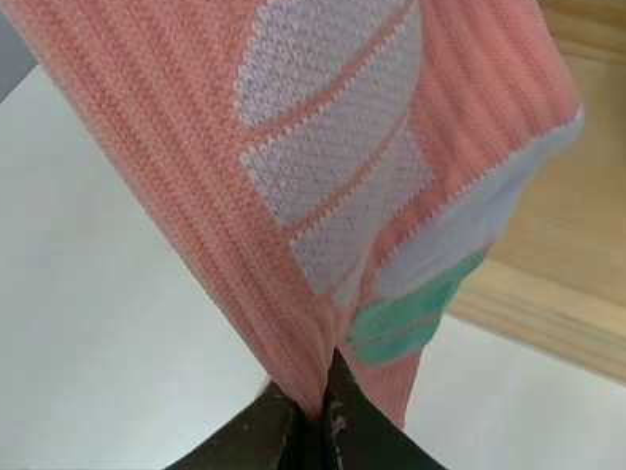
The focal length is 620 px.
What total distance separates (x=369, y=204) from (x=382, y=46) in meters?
0.03

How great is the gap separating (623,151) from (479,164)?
31.6 cm

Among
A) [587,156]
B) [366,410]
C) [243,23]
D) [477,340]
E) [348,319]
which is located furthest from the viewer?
[587,156]

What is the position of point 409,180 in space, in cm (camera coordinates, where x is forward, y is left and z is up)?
(11.5, -1.8, 1.0)

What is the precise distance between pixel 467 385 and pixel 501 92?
246mm

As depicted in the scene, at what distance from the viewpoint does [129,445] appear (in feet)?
1.20

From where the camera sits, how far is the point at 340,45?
8.5 centimetres

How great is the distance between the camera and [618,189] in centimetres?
37.4

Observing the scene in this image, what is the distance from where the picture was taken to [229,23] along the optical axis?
0.248 feet

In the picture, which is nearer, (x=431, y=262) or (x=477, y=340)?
(x=431, y=262)

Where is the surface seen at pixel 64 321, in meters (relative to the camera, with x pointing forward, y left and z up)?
(0.430, 0.171, -0.060)

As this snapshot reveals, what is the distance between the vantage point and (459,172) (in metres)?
0.12

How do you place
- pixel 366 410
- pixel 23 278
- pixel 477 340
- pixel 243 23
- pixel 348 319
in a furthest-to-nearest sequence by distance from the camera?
pixel 23 278
pixel 477 340
pixel 348 319
pixel 366 410
pixel 243 23

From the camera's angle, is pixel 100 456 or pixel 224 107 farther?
pixel 100 456

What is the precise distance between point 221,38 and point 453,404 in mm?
291

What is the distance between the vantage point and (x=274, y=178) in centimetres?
8.5

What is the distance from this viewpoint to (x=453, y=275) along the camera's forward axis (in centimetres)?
14.7

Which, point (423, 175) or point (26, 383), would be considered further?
point (26, 383)

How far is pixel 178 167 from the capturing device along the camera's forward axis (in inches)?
3.12

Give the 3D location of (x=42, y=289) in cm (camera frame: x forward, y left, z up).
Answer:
(45.2, 19.6, -4.0)

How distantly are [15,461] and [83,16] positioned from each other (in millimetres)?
382

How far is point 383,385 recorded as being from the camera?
0.543 feet
